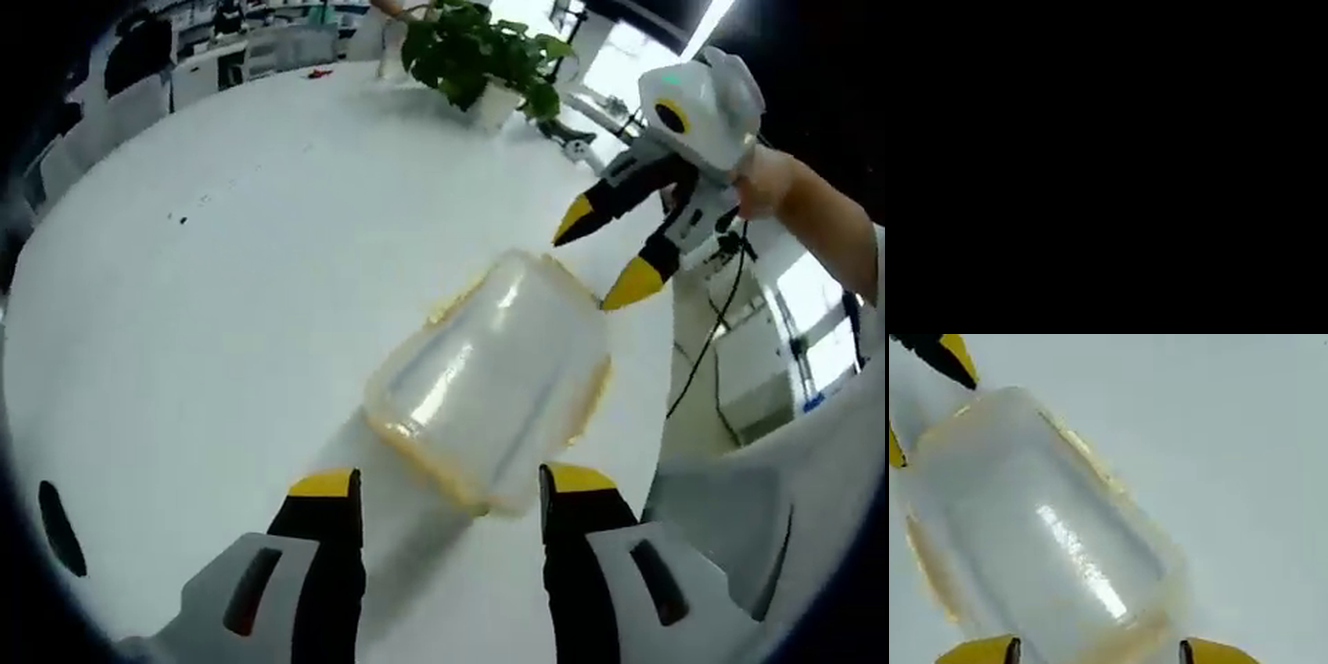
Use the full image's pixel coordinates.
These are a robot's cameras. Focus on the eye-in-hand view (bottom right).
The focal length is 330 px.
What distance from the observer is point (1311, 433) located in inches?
9.69

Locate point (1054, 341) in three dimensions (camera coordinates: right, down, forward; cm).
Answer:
(-5.9, -17.2, 32.6)

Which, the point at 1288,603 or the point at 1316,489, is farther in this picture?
the point at 1316,489

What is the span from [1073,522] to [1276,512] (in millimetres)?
152

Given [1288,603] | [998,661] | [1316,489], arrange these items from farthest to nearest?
[1316,489] → [1288,603] → [998,661]

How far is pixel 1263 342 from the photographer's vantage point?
0.970 feet

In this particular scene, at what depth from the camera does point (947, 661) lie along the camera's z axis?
8.6cm

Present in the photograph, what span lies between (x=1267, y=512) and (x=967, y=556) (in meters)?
0.230

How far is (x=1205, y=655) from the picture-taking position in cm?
10.0

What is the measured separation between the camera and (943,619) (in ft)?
0.715

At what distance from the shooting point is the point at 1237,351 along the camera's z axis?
29.2 centimetres

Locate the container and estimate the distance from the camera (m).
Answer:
(1037,550), 0.233 m

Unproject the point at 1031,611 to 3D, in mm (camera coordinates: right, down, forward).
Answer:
(-52, 79, 215)

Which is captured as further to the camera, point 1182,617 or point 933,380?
point 933,380

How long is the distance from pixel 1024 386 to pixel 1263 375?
9.21 inches

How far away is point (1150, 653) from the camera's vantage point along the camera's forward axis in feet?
0.644

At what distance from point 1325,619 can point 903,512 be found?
1.172 ft

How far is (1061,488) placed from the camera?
0.252 m
